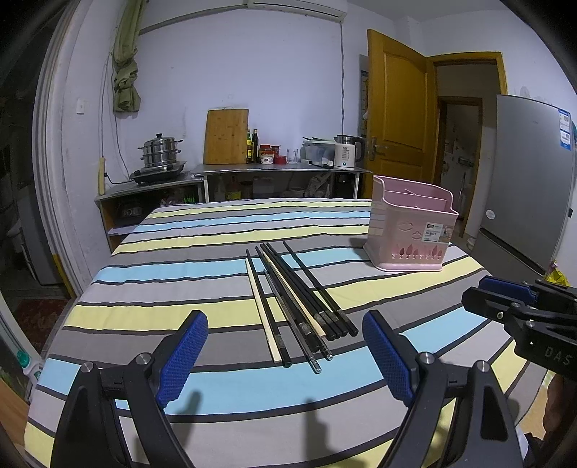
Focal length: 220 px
Input: Which is nearer to the camera, would you say: the surface at (406, 258) or the surface at (140, 212)?
A: the surface at (406, 258) B: the surface at (140, 212)
Output: A
Input: Which is nearer to the camera, would you say: the surface at (171, 195) or the surface at (465, 207)?
A: the surface at (465, 207) B: the surface at (171, 195)
Output: B
Input: Which is nearer to the camera, would you say: the surface at (415, 122) or the surface at (434, 247)?
A: the surface at (434, 247) B: the surface at (415, 122)
Output: A
Input: Estimate the distance between the camera and the surface at (183, 273).
A: 0.92 m B: 0.31 m C: 0.53 m
Output: B
Input: For the log: distance between the surface at (140, 212) and the surface at (415, 122)?
A: 3.22 m B: 2.22 m
Output: B
